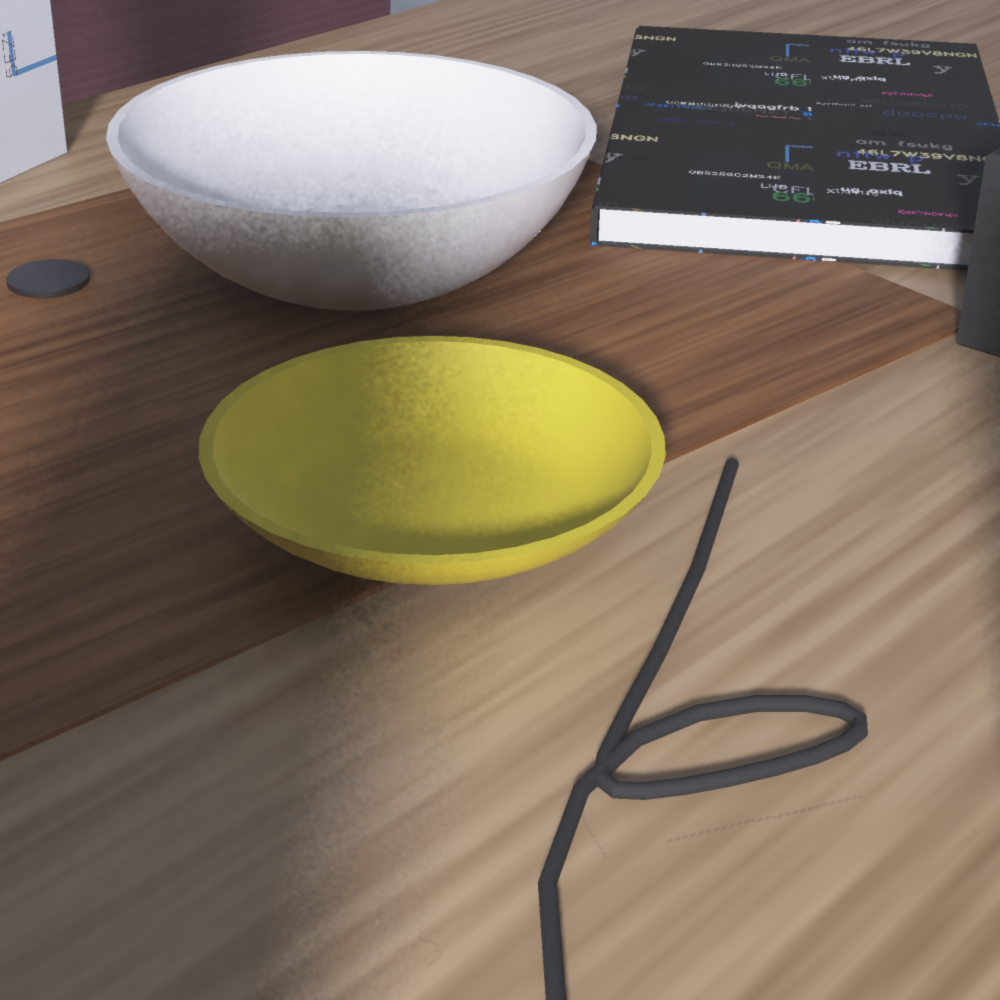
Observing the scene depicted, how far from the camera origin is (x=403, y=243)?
457mm

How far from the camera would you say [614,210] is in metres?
0.538

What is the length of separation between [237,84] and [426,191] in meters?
0.065

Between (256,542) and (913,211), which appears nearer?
(256,542)

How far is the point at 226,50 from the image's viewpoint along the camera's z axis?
1.089 meters

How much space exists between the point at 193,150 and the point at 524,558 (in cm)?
23.0

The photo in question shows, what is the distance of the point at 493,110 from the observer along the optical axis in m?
0.550

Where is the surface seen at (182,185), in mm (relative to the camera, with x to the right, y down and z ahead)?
(-92, -91, 526)

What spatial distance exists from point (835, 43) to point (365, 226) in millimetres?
295

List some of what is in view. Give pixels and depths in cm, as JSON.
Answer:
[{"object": "coin", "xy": [48, 278], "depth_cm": 51.1}]

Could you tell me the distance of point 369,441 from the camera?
0.428m

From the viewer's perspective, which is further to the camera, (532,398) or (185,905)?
(532,398)

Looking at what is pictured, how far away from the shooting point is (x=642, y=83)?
633mm

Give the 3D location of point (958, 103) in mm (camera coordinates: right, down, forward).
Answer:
(156, -135, 620)

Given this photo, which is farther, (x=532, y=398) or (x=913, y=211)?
(x=913, y=211)

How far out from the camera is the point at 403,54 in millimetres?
560

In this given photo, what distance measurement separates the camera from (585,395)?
42.5 cm

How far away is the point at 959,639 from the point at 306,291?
19.6 cm
